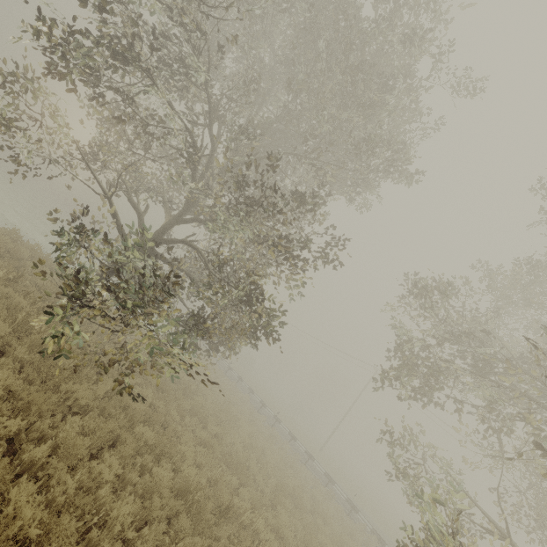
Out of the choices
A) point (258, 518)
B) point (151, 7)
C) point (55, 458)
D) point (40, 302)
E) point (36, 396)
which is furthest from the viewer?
point (40, 302)

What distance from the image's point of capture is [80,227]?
6443 mm

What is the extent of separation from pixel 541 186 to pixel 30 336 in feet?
53.3

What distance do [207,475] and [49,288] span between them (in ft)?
28.1

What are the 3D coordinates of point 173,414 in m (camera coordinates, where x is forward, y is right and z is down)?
(9.81, -3.49, 4.93)

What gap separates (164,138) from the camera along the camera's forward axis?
808cm

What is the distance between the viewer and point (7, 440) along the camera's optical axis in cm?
471

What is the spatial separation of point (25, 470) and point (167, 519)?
10.3ft

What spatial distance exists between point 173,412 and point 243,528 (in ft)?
13.2

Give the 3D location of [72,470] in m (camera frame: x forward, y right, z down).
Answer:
(5.21, -3.74, 3.66)

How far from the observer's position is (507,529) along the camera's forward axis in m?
7.87

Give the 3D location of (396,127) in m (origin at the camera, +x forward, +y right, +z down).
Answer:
(11.68, 5.08, -6.02)

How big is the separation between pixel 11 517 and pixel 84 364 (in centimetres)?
274

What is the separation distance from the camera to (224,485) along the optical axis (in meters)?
7.92

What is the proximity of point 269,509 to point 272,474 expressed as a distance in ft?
11.5

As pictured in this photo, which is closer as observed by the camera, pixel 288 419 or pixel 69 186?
pixel 69 186

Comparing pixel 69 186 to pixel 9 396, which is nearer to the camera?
pixel 9 396

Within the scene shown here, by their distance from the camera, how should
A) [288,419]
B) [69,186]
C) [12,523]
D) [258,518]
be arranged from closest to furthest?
[12,523] → [258,518] → [69,186] → [288,419]

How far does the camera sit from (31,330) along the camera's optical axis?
757cm

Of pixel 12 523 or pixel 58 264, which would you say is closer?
pixel 12 523

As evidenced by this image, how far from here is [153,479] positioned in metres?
6.10

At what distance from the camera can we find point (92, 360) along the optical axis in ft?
27.1
